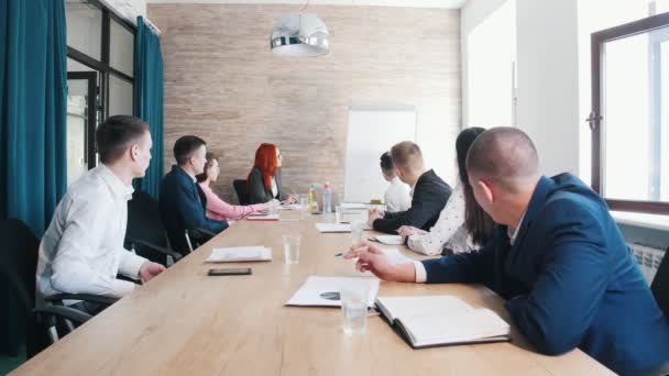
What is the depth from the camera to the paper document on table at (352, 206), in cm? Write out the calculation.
Opposite edges: (340, 206), (366, 206)
Actual span across the line of sight: about 25.9 cm
Span in pixels = 366 - 340 = 26 px
Focal length: about 460 px
Distance from the camera = focal length * actual span / span in pixels = 460 * 25.9 / 26 = 458.2 cm
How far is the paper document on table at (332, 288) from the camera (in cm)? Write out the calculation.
Opposite edges: (294, 292), (377, 293)
Actual span across the line of sight: about 24.1 cm
Span in pixels = sqrt((377 - 294)^2 + (293 - 292)^2) = 83 px
Distance from the camera = focal length * actual span / span in pixels = 460 * 24.1 / 83 = 133.6 cm
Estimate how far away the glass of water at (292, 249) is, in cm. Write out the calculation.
Opposite edges: (291, 234), (291, 263)
Actual span across the line of sight: about 11.4 cm
Span in pixels = 263 - 234 = 29 px
Distance from the camera = focal length * actual span / span in pixels = 460 * 11.4 / 29 = 180.8 cm
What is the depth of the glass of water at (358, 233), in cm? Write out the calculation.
Opposite edges: (356, 220), (356, 243)
Actual span across the line of sight: about 11.2 cm
Span in pixels = 243 - 220 = 23 px
Distance from the camera = focal length * actual span / span in pixels = 460 * 11.2 / 23 = 224.0 cm
